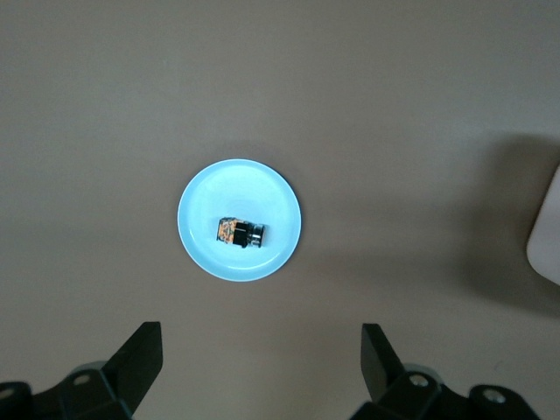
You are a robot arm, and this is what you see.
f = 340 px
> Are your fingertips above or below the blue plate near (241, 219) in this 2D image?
The fingertips appear below the blue plate near (241, 219) in the 2D image.
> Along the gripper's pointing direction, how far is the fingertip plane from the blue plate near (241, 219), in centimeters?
The forward offset of the blue plate near (241, 219) from the gripper's fingertips along the gripper's axis is 36.0 cm.
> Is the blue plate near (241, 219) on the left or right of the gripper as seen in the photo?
To center on the blue plate near (241, 219), the arm must translate left.
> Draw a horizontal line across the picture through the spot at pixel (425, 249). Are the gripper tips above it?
No.
